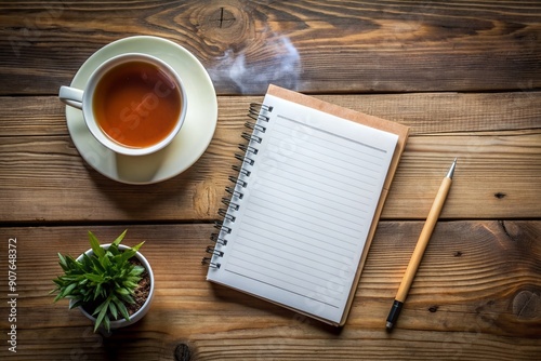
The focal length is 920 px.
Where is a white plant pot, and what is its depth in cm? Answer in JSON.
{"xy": [145, 305], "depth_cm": 86.8}
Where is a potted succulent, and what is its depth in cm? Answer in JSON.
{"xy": [107, 283], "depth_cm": 84.5}
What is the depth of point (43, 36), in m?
0.934
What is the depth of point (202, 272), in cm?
92.3
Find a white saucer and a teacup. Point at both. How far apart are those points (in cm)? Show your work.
White saucer: pixel (183, 139), depth ≈ 89.4 cm
Teacup: pixel (131, 104), depth ≈ 88.0 cm
Offset in the image plane ≈ 5.9 cm
Depth offset = 89.4 - 88.0 = 1.4 cm
Total distance = sqrt(offset in the image plane^2 + depth offset^2) = sqrt(5.9^2 + 1.4^2) = 6.1 cm
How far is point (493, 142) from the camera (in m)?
0.937
